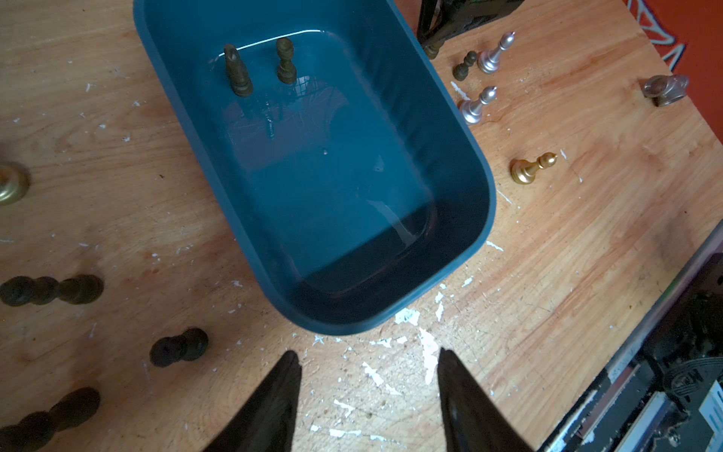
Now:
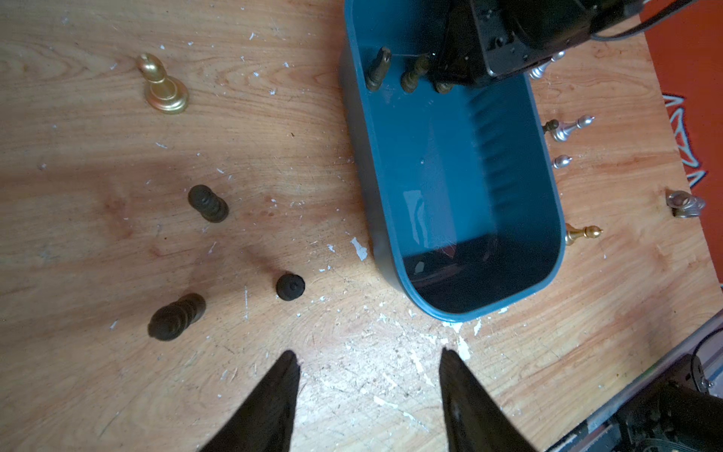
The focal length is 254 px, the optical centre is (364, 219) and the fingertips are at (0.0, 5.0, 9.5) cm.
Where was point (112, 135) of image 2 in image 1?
out of view
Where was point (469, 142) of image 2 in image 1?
[378, 113]
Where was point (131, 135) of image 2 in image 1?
out of view
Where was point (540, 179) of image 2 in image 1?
[450, 125]
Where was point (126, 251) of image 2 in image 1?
out of view
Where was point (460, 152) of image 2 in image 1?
[370, 127]
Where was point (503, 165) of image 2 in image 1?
[415, 124]
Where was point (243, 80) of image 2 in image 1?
[88, 138]
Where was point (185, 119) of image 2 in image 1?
[29, 203]
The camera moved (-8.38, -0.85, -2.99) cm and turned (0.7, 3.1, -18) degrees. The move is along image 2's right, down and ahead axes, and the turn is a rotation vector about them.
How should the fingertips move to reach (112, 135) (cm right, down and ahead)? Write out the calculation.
Same point in image 1: out of view, so can't triangulate
Estimated depth: about 16.6 cm
Right of the camera: about -16.6 cm
Down from the camera: about -5.2 cm
Offset = (right, down, depth) - fingertips = (-16.6, -5.2, 16.6) - (0.0, 5.0, 9.5) = (-16.6, -10.2, 7.1) cm
Between the fingers? no
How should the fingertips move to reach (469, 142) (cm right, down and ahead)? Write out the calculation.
Same point in image 1: (378, 113)
Lens distortion: small
With the camera's turn undone = (378, 113) rotated by (-0.7, -3.1, 18) degrees = (396, 124)
Shift in x = 396 - 469 = -73 px
Pixels from centre = 396 - 364 = 32 px
Depth = (focal length * move right - pixels from centre * move ahead) / shift = (254 * (-8.38) - 32 * (-2.99)) / (-73) = (-2128.52 - (-95.68)) / (-73) = -2032.84 / (-73) = 27.8 cm
Right of the camera: about 11.4 cm
Down from the camera: about -7.9 cm
Offset = (right, down, depth) - fingertips = (11.4, -7.9, 27.8) - (0.0, 5.0, 9.5) = (11.4, -12.9, 18.3) cm
Between the fingers? no
